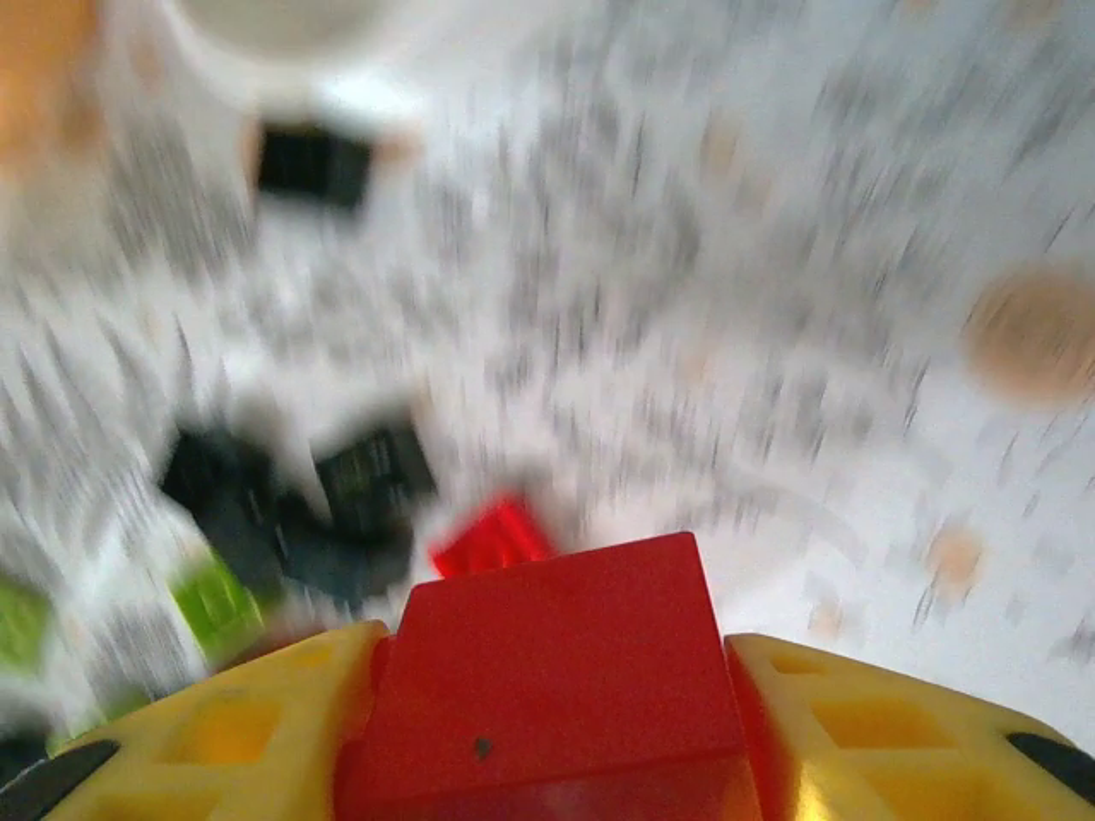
Depth-wise, which is further back, the red brick located at (548, 685) or the table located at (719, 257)?

The table.

the black brick located at (313, 166), width

24 mm.

How long is the black brick located at (313, 166), as best you can tell?

36 mm.

